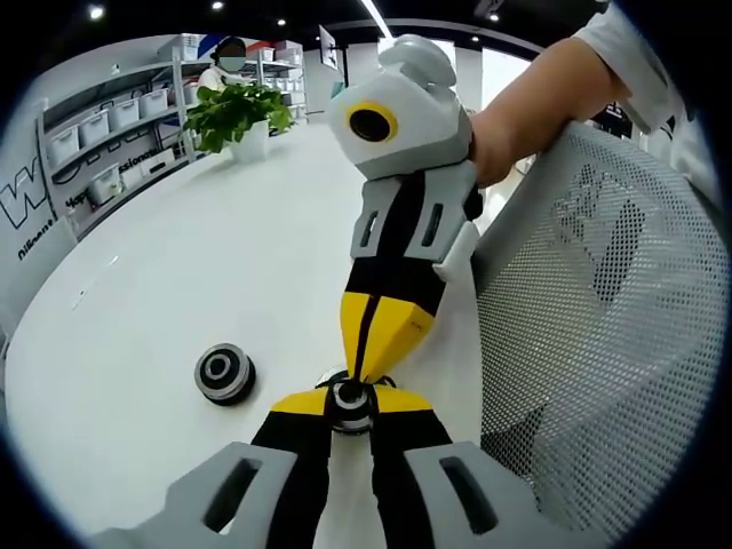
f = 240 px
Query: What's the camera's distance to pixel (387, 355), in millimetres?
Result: Looks like 112 mm.
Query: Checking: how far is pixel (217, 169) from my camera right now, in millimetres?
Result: About 642 mm.
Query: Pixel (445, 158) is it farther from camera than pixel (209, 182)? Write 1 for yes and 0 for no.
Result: 0
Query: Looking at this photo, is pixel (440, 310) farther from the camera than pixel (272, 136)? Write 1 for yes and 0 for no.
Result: 0
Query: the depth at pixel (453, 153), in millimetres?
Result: Roughly 111 mm.
